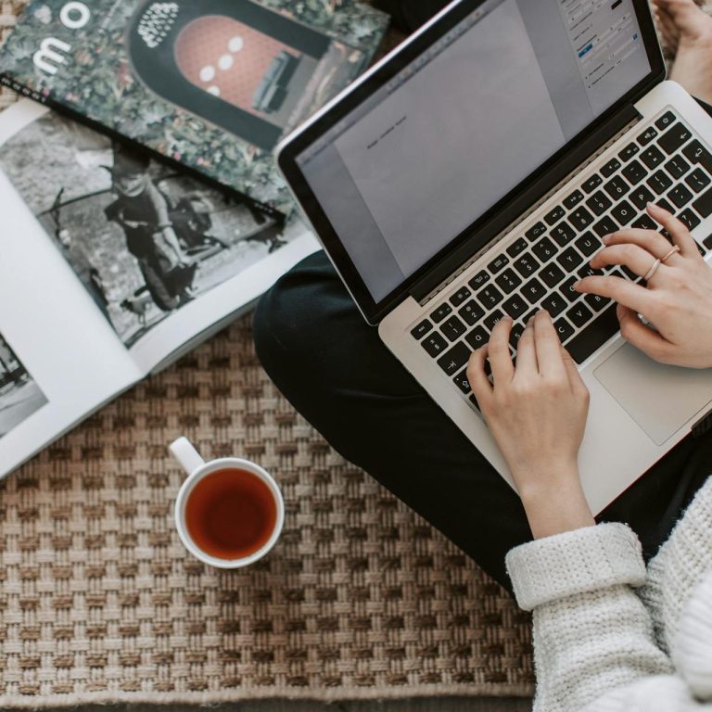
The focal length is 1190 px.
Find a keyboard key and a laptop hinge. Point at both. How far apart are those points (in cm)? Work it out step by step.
Keyboard key: at (593, 335), depth ≈ 95.9 cm
Laptop hinge: at (523, 206), depth ≈ 96.2 cm
Difference in the image plane ≈ 11.8 cm
Depth difference = 96.2 − 95.9 = 0.3 cm
Distance = √(difference in the image plane² + depth difference²) = √(11.8² + 0.3²) = 11.8 cm
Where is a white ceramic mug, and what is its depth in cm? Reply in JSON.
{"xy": [198, 475], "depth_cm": 104.5}
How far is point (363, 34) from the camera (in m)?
1.138
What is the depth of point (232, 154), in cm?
112.0
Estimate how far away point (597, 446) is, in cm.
95.1
